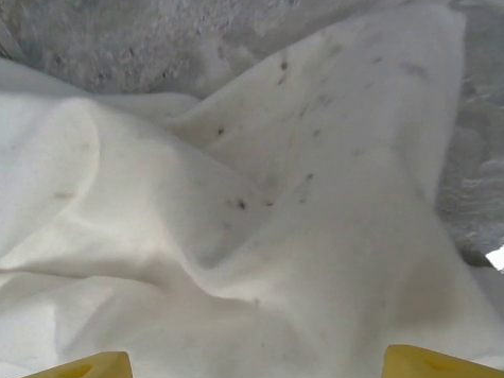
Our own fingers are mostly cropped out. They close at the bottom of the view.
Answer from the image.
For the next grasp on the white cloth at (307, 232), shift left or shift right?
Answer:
right
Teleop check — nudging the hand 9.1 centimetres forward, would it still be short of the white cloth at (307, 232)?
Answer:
No
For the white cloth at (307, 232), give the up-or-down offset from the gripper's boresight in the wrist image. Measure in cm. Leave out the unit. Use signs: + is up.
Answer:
+1.5
